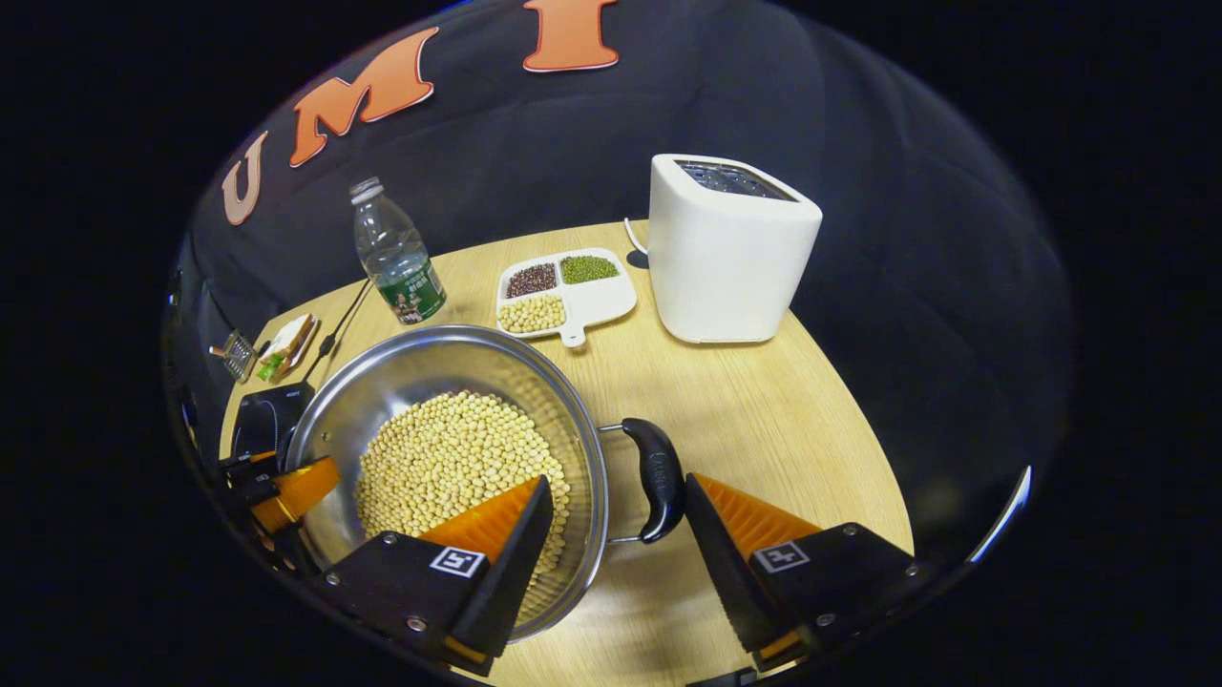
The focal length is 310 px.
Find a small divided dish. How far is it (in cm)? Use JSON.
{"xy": [600, 299], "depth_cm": 31.4}
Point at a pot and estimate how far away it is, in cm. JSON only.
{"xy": [443, 359], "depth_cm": 21.3}
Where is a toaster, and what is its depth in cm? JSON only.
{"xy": [736, 222], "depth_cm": 18.0}
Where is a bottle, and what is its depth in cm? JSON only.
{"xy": [392, 254], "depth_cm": 19.4}
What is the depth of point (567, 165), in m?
0.451
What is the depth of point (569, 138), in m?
0.407
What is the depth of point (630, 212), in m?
0.552
